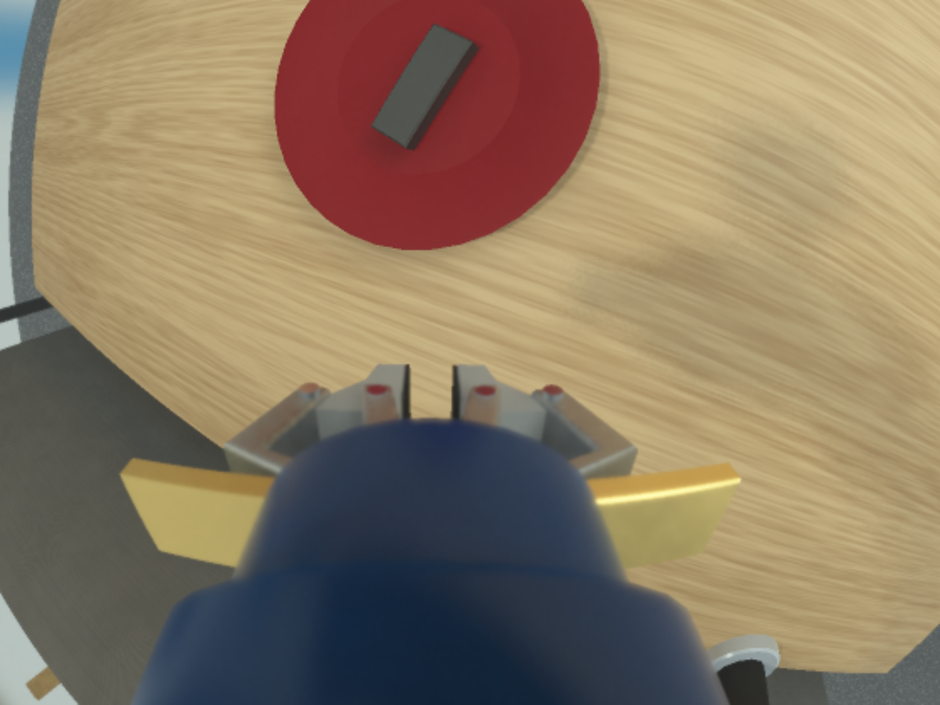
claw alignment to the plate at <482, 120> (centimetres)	right 3.1 / up 8.6
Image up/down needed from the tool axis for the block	up
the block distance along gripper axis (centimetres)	17.3
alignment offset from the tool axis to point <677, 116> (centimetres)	right 14.2 / up 9.7
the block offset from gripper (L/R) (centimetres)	left 0.5
